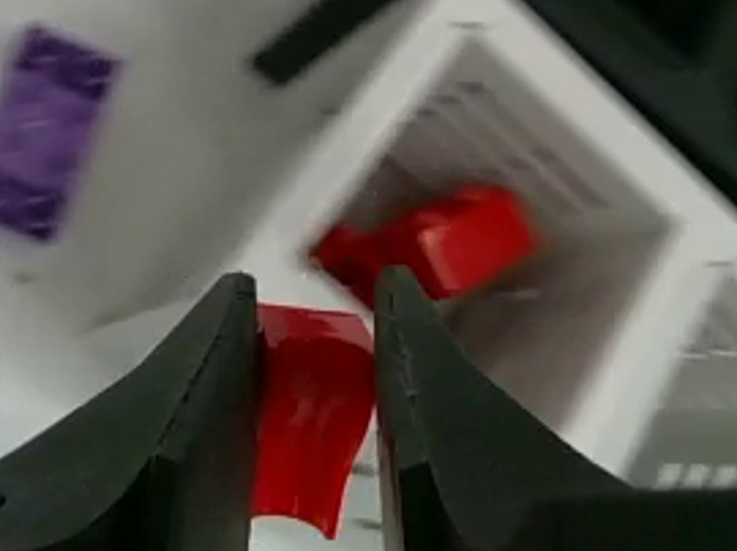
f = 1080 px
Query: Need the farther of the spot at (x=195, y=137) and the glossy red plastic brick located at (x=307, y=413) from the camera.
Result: the spot at (x=195, y=137)
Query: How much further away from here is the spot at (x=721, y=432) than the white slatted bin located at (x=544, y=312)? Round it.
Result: 2 inches
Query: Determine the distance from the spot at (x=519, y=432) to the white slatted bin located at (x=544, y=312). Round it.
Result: 9 inches
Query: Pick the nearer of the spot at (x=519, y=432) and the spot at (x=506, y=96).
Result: the spot at (x=519, y=432)
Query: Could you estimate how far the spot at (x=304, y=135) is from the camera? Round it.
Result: 15 inches
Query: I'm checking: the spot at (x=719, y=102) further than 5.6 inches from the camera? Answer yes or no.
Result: yes
